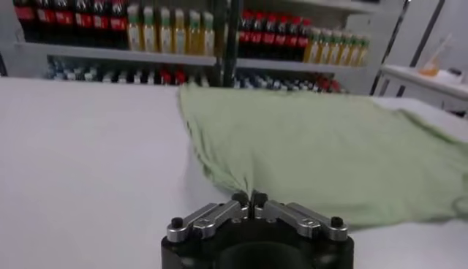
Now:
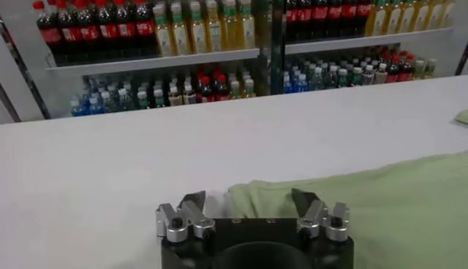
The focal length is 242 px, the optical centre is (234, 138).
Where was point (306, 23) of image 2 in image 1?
[256, 45]
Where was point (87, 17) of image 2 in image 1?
[64, 3]
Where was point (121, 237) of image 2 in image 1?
[94, 140]
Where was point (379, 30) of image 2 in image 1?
[313, 60]
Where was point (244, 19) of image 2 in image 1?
[206, 32]
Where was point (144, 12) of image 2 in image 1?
[119, 9]
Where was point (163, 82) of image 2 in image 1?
[128, 73]
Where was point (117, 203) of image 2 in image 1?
[91, 126]
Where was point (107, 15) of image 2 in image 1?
[84, 6]
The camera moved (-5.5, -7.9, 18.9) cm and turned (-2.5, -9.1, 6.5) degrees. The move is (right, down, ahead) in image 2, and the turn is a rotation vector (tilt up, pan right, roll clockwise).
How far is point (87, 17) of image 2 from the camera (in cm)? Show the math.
Same point in image 1: (64, 3)
Lens distortion: small
With the camera's turn undone = (64, 3) rotated by (2.5, 9.1, -6.5) degrees = (100, 19)
Disparity in x = 100 - 87 = 13 px
Pixels from centre = 100 - 234 = -134 px
Depth = (focal length * move right - pixels from centre * move ahead) / disparity = (242 * (-5.5) - (-134) * 18.9) / 13 = (-1331 - (-2532.6)) / 13 = 1201.6 / 13 = 92.4 cm
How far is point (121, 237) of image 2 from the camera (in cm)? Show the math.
Same point in image 1: (94, 140)
Lens distortion: small
With the camera's turn undone = (94, 140) rotated by (2.5, 9.1, -6.5) degrees = (142, 142)
Disparity in y = 142 - 237 = -95 px
Pixels from centre = 142 - 138 = 4 px
Depth = (focal length * move down - pixels from centre * move ahead) / disparity = (242 * (-7.9) - 4 * 18.9) / (-95) = (-1911.8 - 75.6) / (-95) = -1987.4 / (-95) = 20.9 cm
